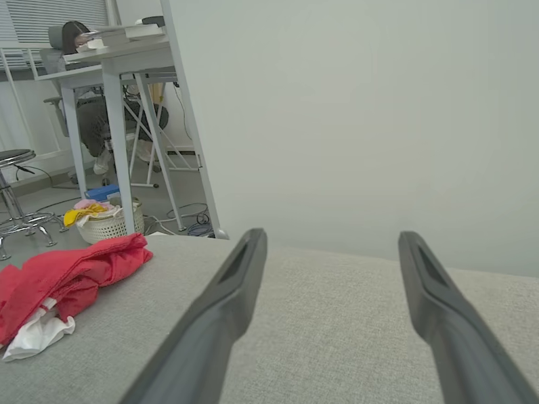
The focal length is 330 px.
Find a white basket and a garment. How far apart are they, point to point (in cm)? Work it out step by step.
White basket: at (99, 229), depth: about 145.4 cm
Garment: at (6, 317), depth: about 34.4 cm
Offset in the image plane: about 63.3 cm
Depth offset = 145.4 - 34.4 = 111.0 cm
Straight-line distance = sqrt(offset in the image plane^2 + depth offset^2) = sqrt(63.3^2 + 111.0^2) = 127.8 cm
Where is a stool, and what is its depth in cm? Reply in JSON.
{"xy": [24, 222], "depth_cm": 166.2}
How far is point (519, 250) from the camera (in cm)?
61.1
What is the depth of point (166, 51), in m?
0.963
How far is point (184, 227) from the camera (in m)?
1.630
